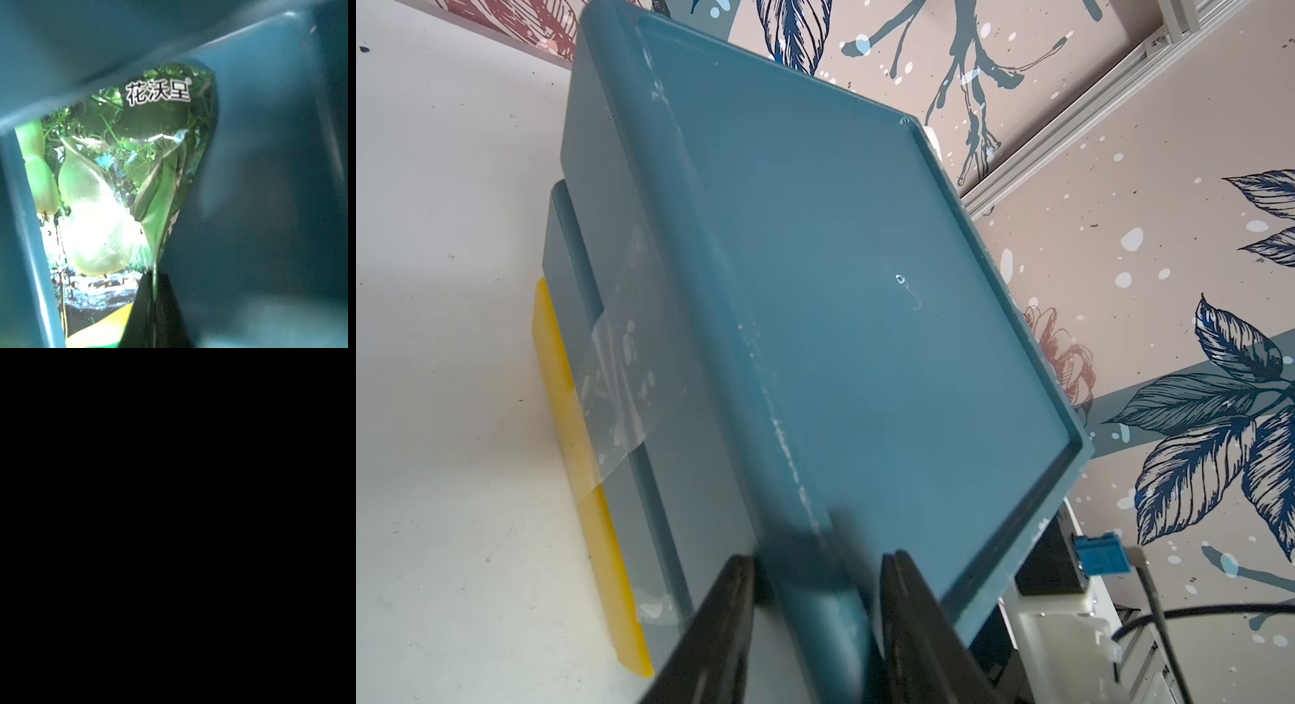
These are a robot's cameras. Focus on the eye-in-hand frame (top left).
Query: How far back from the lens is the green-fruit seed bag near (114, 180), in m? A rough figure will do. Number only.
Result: 0.11
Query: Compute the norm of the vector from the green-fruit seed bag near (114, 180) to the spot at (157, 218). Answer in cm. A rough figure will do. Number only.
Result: 3
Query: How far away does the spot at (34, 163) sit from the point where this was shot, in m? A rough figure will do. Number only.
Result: 0.12
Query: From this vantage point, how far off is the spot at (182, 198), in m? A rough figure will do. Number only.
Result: 0.11
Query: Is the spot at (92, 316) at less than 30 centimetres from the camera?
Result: Yes
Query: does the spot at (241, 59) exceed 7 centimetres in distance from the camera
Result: Yes
